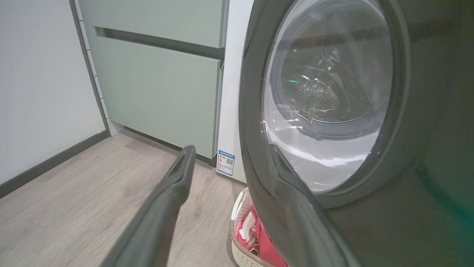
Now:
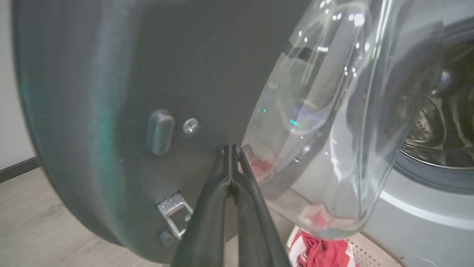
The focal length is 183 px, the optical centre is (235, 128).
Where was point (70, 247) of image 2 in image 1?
out of view
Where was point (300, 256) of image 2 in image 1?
[251, 230]
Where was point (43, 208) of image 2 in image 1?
out of view
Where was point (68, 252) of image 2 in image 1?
out of view
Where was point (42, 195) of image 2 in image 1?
out of view
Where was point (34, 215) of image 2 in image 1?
out of view
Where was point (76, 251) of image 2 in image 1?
out of view
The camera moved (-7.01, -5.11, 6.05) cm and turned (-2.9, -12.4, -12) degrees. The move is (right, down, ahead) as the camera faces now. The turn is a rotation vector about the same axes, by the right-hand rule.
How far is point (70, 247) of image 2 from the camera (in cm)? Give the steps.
Match in image 1: out of view, so can't triangulate
Depth by eye ~ 45.9 cm
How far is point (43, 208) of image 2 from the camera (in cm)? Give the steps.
Match in image 1: out of view, so can't triangulate
Depth by eye ~ 52.4 cm
